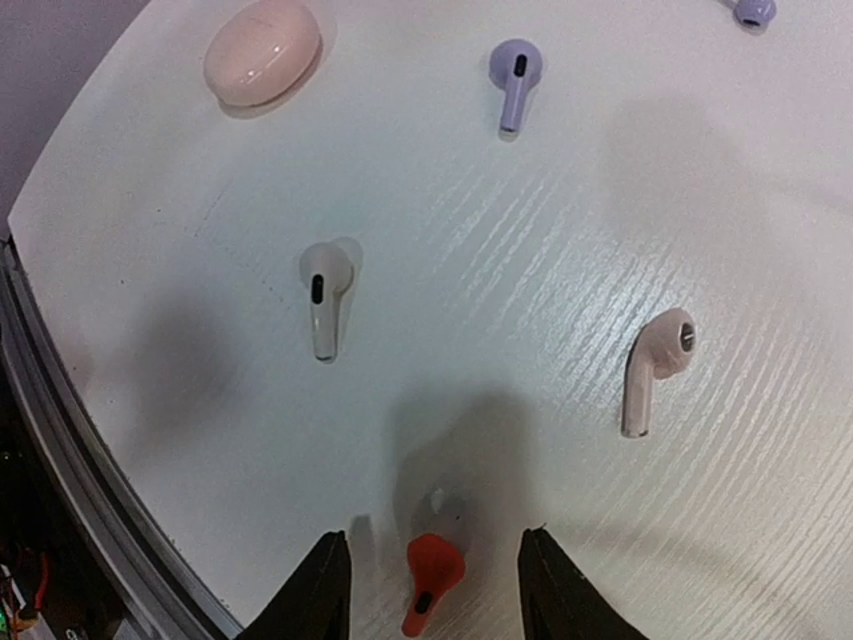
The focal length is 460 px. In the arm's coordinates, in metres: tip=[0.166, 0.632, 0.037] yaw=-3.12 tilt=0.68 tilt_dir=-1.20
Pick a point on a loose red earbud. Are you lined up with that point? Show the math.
Loose red earbud: pixel (429, 575)
Going straight down, the gripper lands at: (453, 530)
Offset right in the picture ≈ -0.005 m
Offset up in the picture ≈ -0.011 m
Picture right, in the arm's axes = (cos(yaw), sin(yaw)) = (cos(-3.12), sin(-3.12)) = (-1.000, -0.022)
Picture up, in the arm's axes = (-sin(yaw), cos(yaw)) = (0.022, -1.000)
Move = offset right × picture right + offset up × picture up = -0.005 × (-1.000, -0.022) + (-0.011) × (0.022, -1.000) = (0.005, 0.011) m
New position = tip + move = (0.166, 0.632) + (0.005, 0.011) = (0.171, 0.643) m
Length of the move = √(0.005² + 0.011²) = 0.012 m
Lined up (within 0.02 m)? 0.012 < 0.02, so yes
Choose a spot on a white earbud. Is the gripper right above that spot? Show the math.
White earbud: pixel (324, 287)
Going straight down, the gripper lands at: (453, 530)
Offset right in the picture ≈ -0.031 m
Offset up in the picture ≈ 0.066 m
Picture right, in the arm's axes = (cos(yaw), sin(yaw)) = (cos(-3.12), sin(-3.12)) = (-1.000, -0.022)
Picture up, in the arm's axes = (-sin(yaw), cos(yaw)) = (0.022, -1.000)
Move = offset right × picture right + offset up × picture up = -0.031 × (-1.000, -0.022) + 0.066 × (0.022, -1.000) = (0.032, -0.065) m
New position = tip + move = (0.166, 0.632) + (0.032, -0.065) = (0.198, 0.567) m
Length of the move = √(0.032² + (-0.065)²) = 0.072 m
Lined up (within 0.02 m)? 0.072 ≥ 0.02, so no
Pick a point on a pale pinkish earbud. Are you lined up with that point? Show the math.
Pale pinkish earbud: pixel (653, 367)
Going straight down, the gripper lands at: (453, 530)
Offset right in the picture ≈ 0.053 m
Offset up in the picture ≈ 0.041 m
Picture right, in the arm's axes = (cos(yaw), sin(yaw)) = (cos(-3.12), sin(-3.12)) = (-1.000, -0.022)
Picture up, in the arm's axes = (-sin(yaw), cos(yaw)) = (0.022, -1.000)
Move = offset right × picture right + offset up × picture up = 0.053 × (-1.000, -0.022) + 0.041 × (0.022, -1.000) = (-0.052, -0.042) m
New position = tip + move = (0.166, 0.632) + (-0.052, -0.042) = (0.114, 0.590) m
Length of the move = √((-0.052)² + (-0.042)²) = 0.067 m
Lined up (within 0.02 m)? 0.067 ≥ 0.02, so no
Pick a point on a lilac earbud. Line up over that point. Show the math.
Lilac earbud: pixel (513, 74)
Going straight down, the gripper lands at: (453, 530)
Offset right in the picture ≈ 0.026 m
Offset up in the picture ≈ 0.124 m
Picture right, in the arm's axes = (cos(yaw), sin(yaw)) = (cos(-3.12), sin(-3.12)) = (-1.000, -0.022)
Picture up, in the arm's axes = (-sin(yaw), cos(yaw)) = (0.022, -1.000)
Move = offset right × picture right + offset up × picture up = 0.026 × (-1.000, -0.022) + 0.124 × (0.022, -1.000) = (-0.023, -0.125) m
New position = tip + move = (0.166, 0.632) + (-0.023, -0.125) = (0.143, 0.507) m
Length of the move = √((-0.023)² + (-0.125)²) = 0.127 m
Lined up to begin with (within 0.02 m)? 0.127 ≥ 0.02, so no
